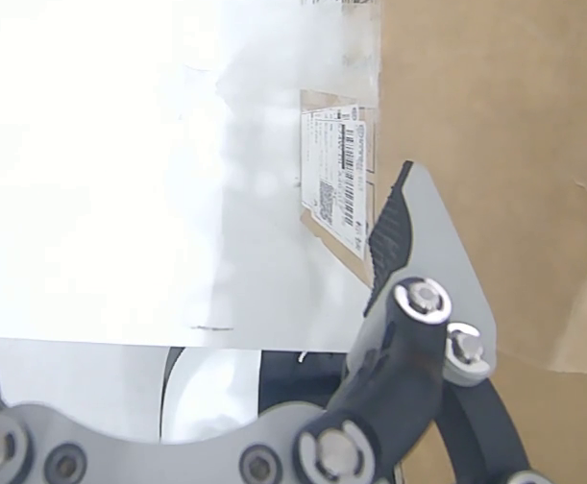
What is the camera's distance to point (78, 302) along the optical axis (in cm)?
38.8

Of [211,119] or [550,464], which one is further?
[211,119]

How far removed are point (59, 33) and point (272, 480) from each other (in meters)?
0.37

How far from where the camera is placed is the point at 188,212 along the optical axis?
387 mm

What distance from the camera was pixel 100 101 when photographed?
34.4 cm

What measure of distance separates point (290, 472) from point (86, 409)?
1.14 metres

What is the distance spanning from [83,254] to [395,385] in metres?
0.35

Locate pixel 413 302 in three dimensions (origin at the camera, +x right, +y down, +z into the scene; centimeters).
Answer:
(2.1, 1.1, 9.7)

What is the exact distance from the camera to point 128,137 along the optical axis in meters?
0.36

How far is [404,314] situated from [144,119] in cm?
31.7

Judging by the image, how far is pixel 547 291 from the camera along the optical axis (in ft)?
0.54

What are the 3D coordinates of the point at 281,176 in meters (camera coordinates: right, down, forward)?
(-0.008, -0.054, 0.396)

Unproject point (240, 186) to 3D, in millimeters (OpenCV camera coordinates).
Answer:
(-42, -45, 391)

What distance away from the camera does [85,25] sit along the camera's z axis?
323 millimetres

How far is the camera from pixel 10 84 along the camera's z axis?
322 mm

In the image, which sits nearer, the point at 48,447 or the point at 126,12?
the point at 48,447

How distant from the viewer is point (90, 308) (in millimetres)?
392

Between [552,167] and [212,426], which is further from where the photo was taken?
[212,426]

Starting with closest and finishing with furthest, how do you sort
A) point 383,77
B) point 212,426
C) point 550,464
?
point 383,77, point 550,464, point 212,426

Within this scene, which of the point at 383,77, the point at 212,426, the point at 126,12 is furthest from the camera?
the point at 212,426

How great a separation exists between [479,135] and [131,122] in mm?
267

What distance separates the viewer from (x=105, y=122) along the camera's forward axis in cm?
35.0

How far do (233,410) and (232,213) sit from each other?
444 mm
